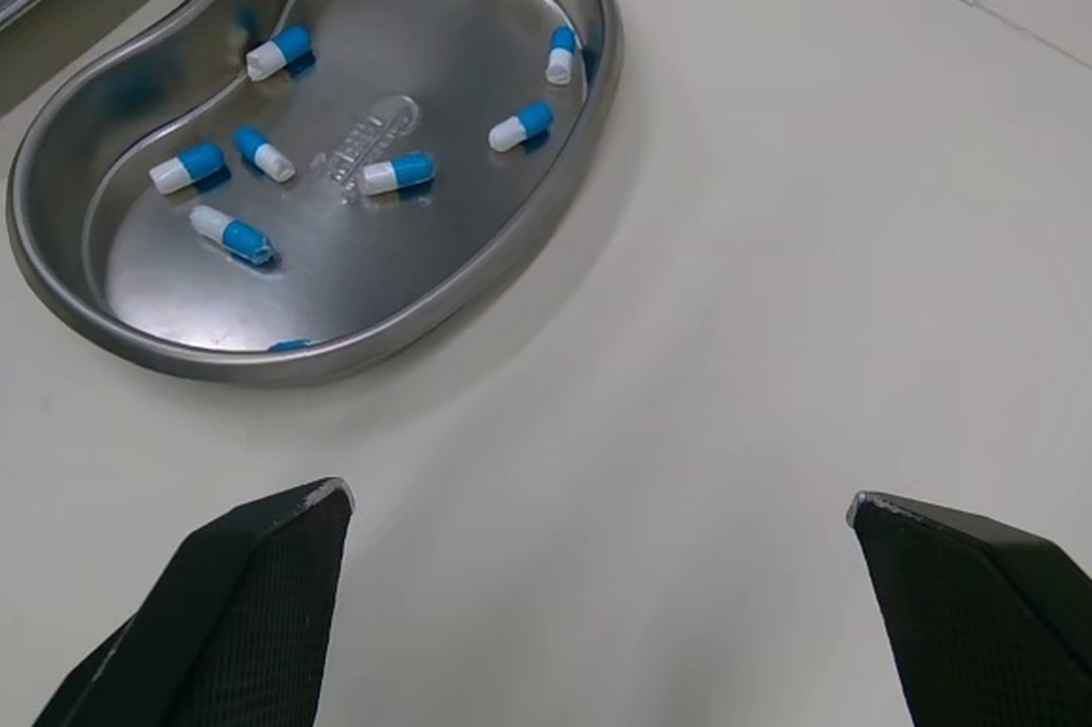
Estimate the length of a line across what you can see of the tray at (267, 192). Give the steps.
Physical span: about 13.3 cm
Edge pixels: (10, 192), (574, 192)
Span in the image = 574 - 10 = 564 px
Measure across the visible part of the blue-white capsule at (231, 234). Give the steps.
Physical span: about 2.5 cm
Edge pixels: (191, 212), (272, 256)
Span in the image = sqrt((272 - 191)^2 + (256 - 212)^2) = 92 px
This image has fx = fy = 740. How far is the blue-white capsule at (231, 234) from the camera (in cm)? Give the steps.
Distance from the camera = focal length * physical span / span in the image = 740 * 2.5 / 92 = 20.1 cm
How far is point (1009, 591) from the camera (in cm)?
6.9
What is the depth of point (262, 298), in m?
0.189
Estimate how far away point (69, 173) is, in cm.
18.1
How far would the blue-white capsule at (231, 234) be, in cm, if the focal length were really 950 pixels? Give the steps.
Distance from the camera = focal length * physical span / span in the image = 950 * 2.5 / 92 = 25.8 cm
